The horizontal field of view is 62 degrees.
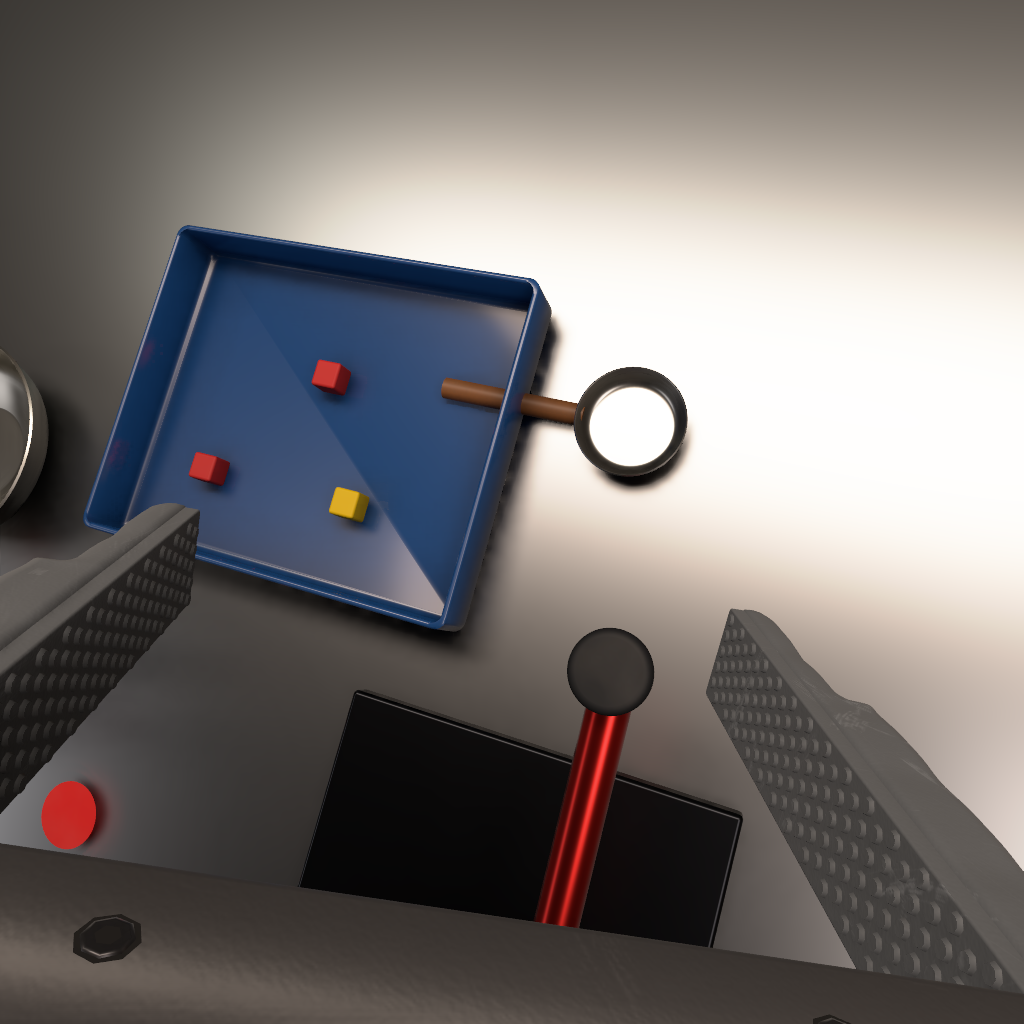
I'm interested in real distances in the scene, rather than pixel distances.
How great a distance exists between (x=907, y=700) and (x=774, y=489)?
0.135 metres

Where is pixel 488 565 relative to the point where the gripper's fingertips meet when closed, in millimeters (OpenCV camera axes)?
(-3, 11, 327)

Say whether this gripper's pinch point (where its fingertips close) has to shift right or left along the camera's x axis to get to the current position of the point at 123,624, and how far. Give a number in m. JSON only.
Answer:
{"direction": "left", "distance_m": 0.061}

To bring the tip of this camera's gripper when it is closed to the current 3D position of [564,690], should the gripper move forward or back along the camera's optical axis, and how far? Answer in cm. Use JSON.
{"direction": "forward", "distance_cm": 30.1}

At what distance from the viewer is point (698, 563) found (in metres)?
0.500

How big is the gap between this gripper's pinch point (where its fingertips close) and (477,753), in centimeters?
31.6

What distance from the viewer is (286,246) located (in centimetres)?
56.9

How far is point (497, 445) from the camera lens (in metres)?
0.507

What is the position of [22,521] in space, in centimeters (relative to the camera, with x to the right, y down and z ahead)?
(-36.5, 0.7, 63.2)

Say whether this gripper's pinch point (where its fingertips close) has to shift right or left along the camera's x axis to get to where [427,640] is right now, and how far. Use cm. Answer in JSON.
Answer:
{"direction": "left", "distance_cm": 4.1}

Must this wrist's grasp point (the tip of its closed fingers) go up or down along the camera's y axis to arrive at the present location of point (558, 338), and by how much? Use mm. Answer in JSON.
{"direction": "up", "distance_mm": 135}

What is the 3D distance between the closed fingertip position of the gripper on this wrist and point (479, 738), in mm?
314

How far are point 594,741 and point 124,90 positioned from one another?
2.107 ft

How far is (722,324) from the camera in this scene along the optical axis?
52.2 centimetres

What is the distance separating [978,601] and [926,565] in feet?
0.103

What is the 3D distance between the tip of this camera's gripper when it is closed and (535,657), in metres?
0.317

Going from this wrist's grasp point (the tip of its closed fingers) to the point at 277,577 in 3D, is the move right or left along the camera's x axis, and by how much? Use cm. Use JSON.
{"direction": "left", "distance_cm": 13.3}

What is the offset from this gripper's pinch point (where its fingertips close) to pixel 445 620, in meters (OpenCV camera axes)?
(-0.027, 0.040, 0.286)

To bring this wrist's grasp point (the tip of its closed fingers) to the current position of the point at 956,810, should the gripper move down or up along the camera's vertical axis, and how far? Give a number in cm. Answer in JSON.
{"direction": "down", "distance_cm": 2.4}

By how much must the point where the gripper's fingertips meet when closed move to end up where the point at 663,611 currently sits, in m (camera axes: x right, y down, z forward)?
(0.101, 0.036, 0.294)
